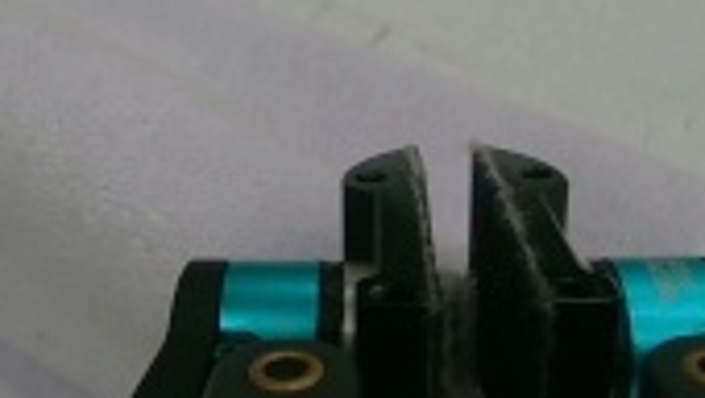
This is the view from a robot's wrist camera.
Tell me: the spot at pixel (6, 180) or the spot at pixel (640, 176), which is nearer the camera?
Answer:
That's the spot at pixel (6, 180).
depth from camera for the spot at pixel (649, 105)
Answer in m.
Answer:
The spot at pixel (649, 105) sits about 0.204 meters away.
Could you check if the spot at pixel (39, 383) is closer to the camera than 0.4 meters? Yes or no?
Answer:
Yes.
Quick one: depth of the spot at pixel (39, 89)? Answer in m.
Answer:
It's roughly 0.152 meters from the lens.
